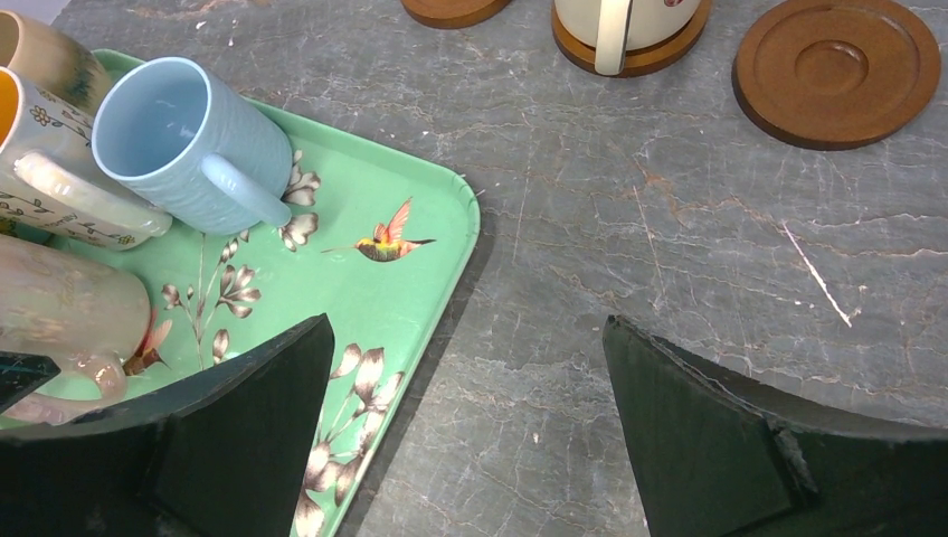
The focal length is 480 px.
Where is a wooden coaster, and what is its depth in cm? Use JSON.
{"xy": [837, 62], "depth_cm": 30.1}
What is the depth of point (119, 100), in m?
0.323
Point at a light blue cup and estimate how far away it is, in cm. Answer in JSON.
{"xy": [182, 159], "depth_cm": 29.1}
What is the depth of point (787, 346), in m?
0.271
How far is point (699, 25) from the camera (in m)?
0.324
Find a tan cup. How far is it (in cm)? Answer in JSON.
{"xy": [40, 53], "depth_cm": 36.4}
